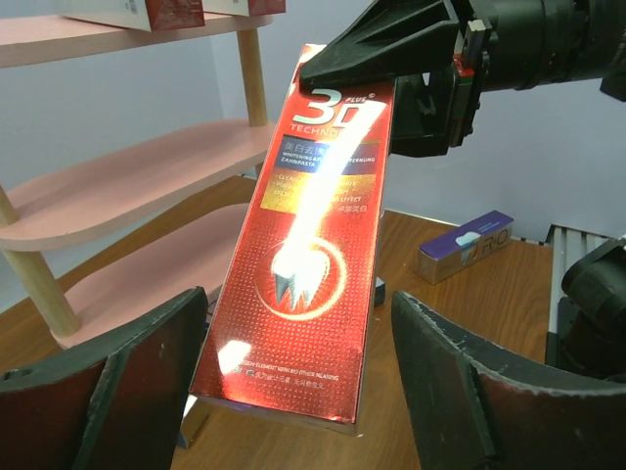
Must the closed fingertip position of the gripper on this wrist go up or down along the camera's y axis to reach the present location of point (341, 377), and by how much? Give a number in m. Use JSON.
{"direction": "down", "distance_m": 0.019}

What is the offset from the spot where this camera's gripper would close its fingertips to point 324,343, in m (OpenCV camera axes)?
(0.010, 0.010, -0.022)

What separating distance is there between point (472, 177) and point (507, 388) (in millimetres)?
703

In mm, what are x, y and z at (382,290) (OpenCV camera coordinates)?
(88, 72, 529)

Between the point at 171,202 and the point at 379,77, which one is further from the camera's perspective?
the point at 171,202

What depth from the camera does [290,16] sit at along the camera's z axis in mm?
712

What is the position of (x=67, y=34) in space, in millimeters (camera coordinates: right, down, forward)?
(-212, -171, 317)

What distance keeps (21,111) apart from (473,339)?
2.288 feet

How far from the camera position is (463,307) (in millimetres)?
532

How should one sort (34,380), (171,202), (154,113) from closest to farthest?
(34,380) < (171,202) < (154,113)

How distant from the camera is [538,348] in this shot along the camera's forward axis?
471mm

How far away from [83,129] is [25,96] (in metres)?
0.095

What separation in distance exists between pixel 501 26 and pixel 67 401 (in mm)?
246

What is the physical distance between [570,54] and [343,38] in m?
0.129

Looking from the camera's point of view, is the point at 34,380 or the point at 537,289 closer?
the point at 34,380

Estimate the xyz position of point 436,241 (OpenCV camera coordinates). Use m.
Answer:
(0.181, 0.005, 0.586)

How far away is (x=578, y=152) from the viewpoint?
0.601m

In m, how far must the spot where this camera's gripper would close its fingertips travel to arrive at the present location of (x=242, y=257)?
0.028

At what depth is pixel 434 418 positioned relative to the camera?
0.324 feet

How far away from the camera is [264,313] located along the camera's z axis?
0.135 m

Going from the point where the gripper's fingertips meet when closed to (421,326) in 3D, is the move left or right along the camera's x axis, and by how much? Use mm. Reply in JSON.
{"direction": "right", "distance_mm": 38}

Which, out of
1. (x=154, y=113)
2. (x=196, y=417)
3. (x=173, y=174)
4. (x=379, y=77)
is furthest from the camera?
(x=154, y=113)

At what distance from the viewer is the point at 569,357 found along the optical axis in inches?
17.18

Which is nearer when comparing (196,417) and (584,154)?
(196,417)

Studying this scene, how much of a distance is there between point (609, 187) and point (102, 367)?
2.444 feet

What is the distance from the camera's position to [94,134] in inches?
25.96

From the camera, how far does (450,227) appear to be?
0.700m
